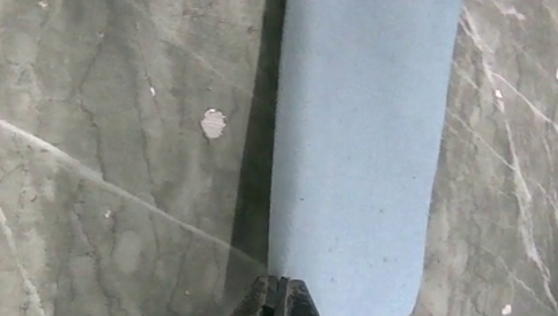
Is the distance from the camera to the spot at 179,162 smaller than the distance from the camera to the spot at 423,241?
Answer:
yes
Is the distance from the camera to the spot at 41,112 smaller than the distance from the camera to the spot at 243,228?
Answer:
yes
Is the distance from the camera to the spot at 218,54 smaller than the distance from the camera to the spot at 515,299?
Answer:
yes
Is the gap between the camera and the spot at 133,79 smaller than 30 cm?
Answer:
yes
